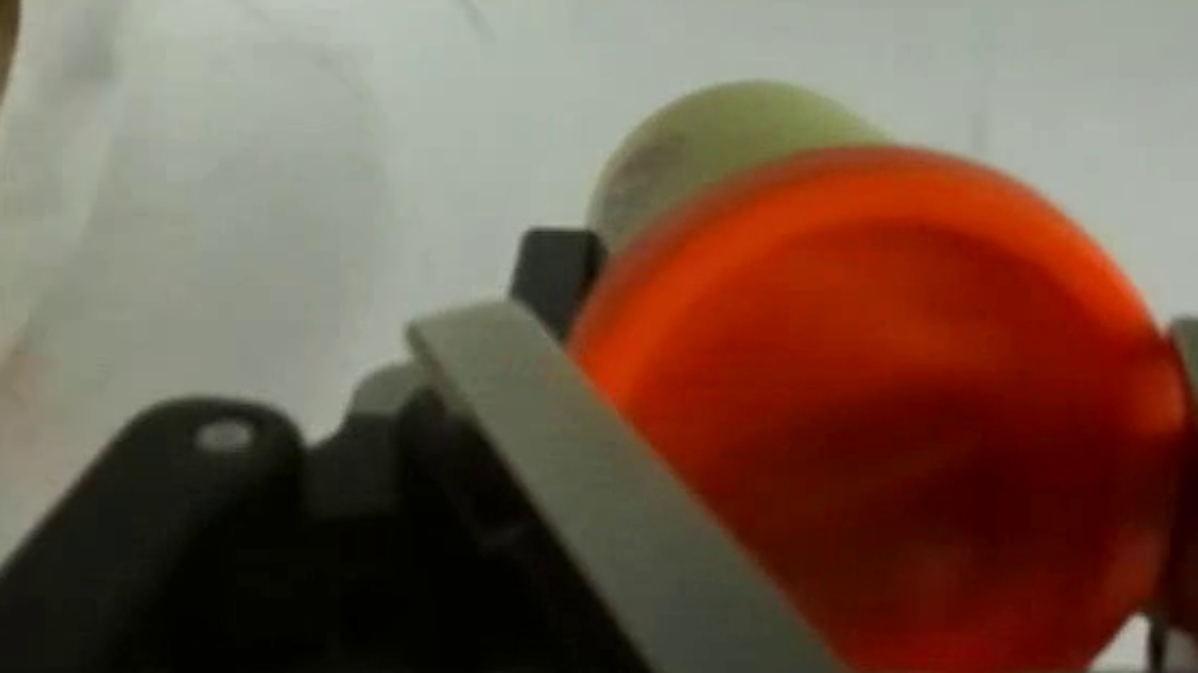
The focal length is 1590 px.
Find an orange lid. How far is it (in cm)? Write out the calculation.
Location: (876, 347)
Edge pixels: (724, 182), (1124, 620)
Size in the image = √((1124 - 724)² + (620 - 182)²) = 593 px
Physical size ≈ 4.9 cm
Distance = focal length · physical size / size in the image = 1590 · 4.9 / 593 = 13.1 cm
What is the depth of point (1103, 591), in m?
0.132
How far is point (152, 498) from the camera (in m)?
0.108
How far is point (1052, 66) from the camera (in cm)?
22.9
